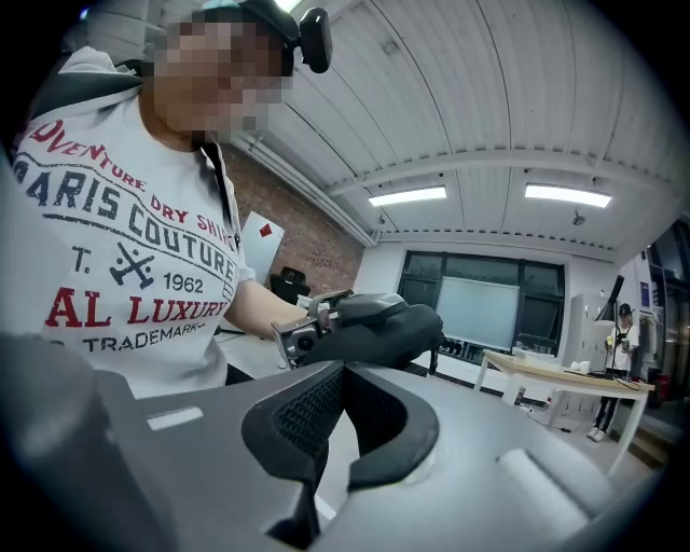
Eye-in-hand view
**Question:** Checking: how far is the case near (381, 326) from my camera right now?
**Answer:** About 13 cm from the camera.

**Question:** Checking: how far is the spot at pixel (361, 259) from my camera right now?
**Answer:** About 421 cm from the camera.

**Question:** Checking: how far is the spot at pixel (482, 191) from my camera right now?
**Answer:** About 170 cm from the camera.

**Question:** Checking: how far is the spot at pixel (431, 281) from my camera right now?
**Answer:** About 310 cm from the camera.

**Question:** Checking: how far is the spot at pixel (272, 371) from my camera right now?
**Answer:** About 127 cm from the camera.

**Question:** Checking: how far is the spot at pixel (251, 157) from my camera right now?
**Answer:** About 198 cm from the camera.

